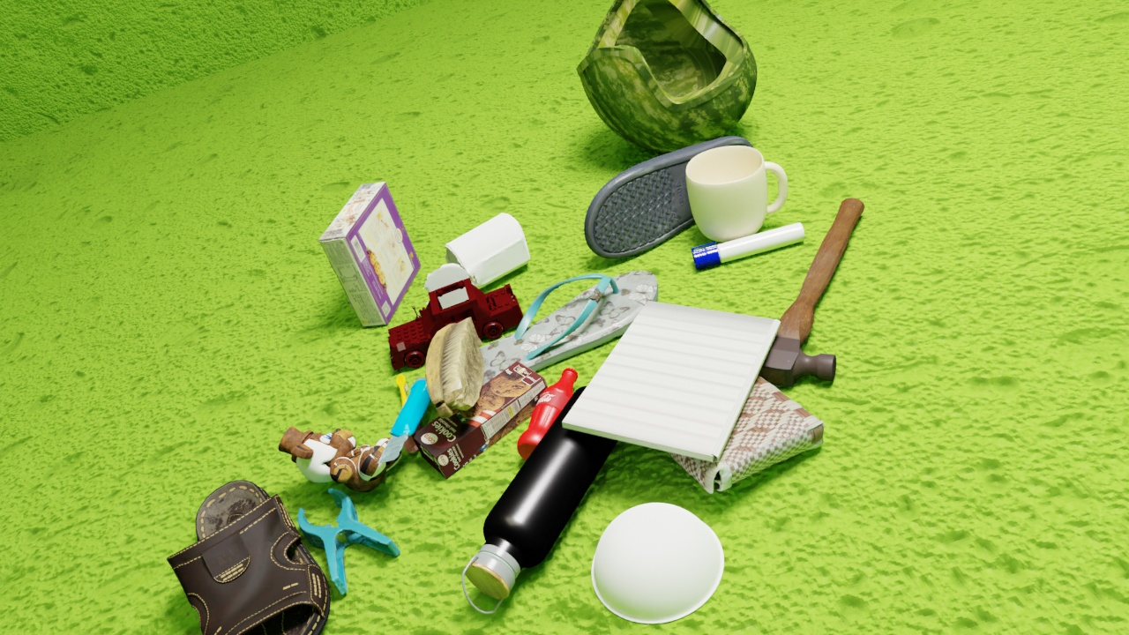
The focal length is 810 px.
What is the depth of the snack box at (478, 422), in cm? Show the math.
Edges: (426, 460), (540, 375)
True size: about 15.0 cm
Size in the image = sqrt((540 - 426)^2 + (460 - 375)^2) = 142 px
Distance from the camera = focal length * true size / size in the image = 810 * 15.0 / 142 = 85.6 cm
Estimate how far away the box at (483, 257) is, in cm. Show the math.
Edges: (425, 286), (523, 233)
True size: about 14.9 cm
Size in the image = sqrt((523 - 425)^2 + (286 - 233)^2) = 111 px
Distance from the camera = focal length * true size / size in the image = 810 * 14.9 / 111 = 108.7 cm
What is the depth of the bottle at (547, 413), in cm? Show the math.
Edges: (575, 369), (517, 450)
True size: about 10.1 cm
Size in the image = sqrt((575 - 517)^2 + (450 - 369)^2) = 100 px
Distance from the camera = focal length * true size / size in the image = 810 * 10.1 / 100 = 81.8 cm
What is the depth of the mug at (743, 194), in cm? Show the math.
Edges: (687, 192), (787, 192)
True size: about 12.5 cm
Size in the image = 787 - 687 = 100 px
Distance from the camera = focal length * true size / size in the image = 810 * 12.5 / 100 = 101.2 cm
